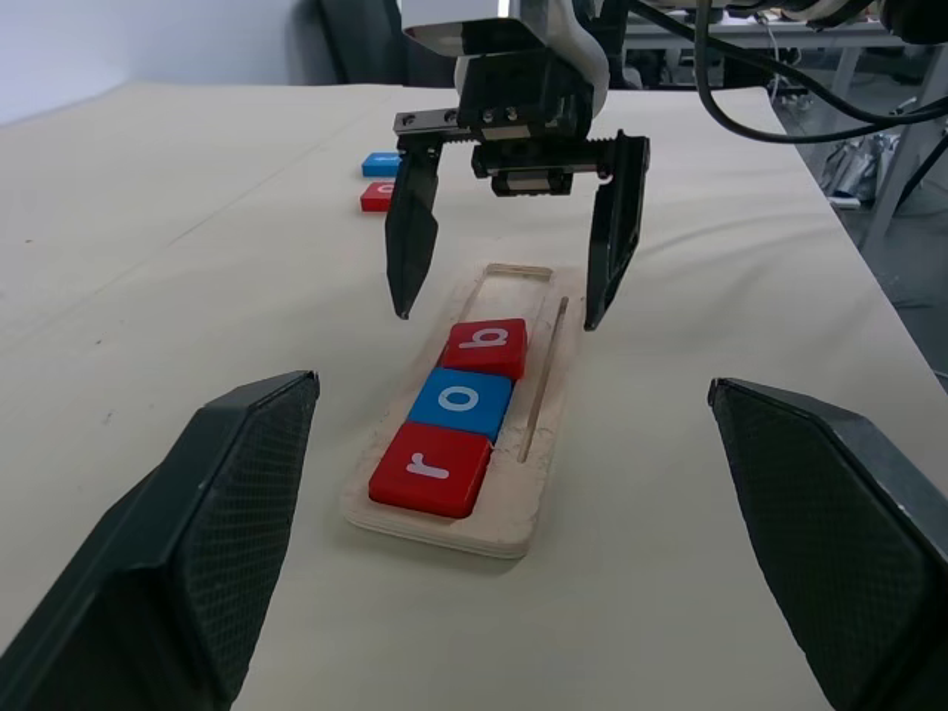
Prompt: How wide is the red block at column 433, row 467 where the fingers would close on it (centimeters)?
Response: 3.1 centimeters

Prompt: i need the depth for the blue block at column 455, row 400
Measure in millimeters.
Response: 197 millimeters

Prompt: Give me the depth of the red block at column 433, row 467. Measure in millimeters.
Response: 172 millimeters

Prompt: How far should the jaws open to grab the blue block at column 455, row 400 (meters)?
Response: 0.030 meters

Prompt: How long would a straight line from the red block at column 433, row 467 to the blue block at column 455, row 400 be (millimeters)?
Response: 31 millimeters

